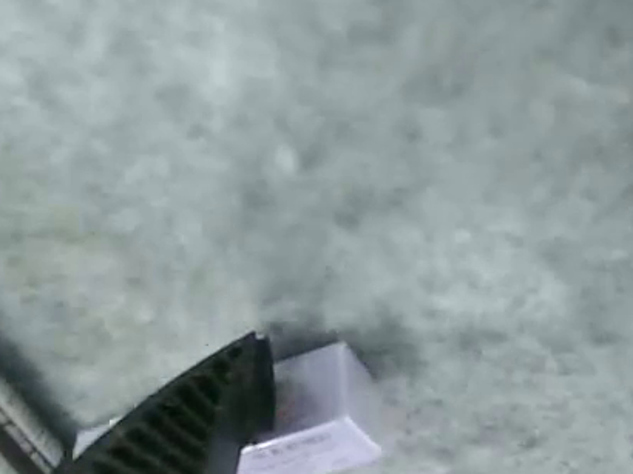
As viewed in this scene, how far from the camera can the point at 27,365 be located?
12.9 cm

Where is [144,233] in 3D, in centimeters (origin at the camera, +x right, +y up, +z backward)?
(-2.7, 0.0, -11.0)

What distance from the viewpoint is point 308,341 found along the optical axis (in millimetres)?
123

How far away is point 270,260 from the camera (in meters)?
0.11

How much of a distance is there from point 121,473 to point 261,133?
0.05 m

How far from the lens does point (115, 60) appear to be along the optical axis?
0.09 meters

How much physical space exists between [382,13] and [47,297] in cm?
7.2

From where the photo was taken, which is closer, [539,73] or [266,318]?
[539,73]

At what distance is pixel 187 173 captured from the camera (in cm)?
10.3

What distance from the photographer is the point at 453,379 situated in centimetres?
12.8

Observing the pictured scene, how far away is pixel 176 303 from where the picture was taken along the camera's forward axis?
0.12 m

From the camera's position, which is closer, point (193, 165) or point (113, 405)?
point (193, 165)

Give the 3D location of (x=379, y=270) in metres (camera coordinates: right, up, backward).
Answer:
(0.010, -0.005, -0.113)

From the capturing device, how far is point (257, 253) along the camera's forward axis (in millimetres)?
112

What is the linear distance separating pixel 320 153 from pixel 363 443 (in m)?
0.05

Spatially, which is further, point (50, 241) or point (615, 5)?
point (50, 241)

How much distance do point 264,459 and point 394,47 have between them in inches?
2.93

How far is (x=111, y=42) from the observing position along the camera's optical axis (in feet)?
0.30

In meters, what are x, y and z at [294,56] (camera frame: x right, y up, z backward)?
(-0.003, 0.023, -0.092)

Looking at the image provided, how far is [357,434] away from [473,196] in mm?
46
